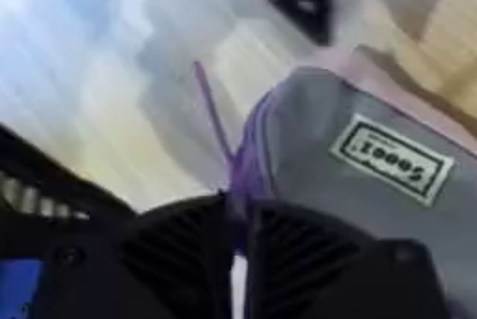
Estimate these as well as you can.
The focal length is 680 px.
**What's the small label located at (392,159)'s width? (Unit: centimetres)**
1.8 centimeters.

